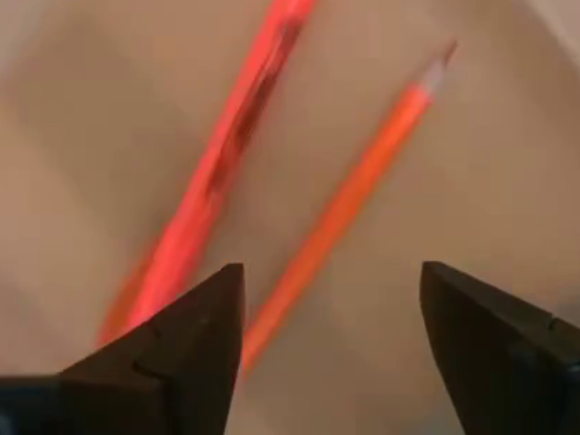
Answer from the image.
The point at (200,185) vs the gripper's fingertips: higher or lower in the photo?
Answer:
The point at (200,185) is higher in the photo.
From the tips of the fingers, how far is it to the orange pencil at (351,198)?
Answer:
Close to 3 cm.
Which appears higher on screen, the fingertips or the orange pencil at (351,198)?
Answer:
The orange pencil at (351,198) is higher in the image.
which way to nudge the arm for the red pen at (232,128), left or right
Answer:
I'd say left.
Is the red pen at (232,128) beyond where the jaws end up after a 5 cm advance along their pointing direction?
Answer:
nope
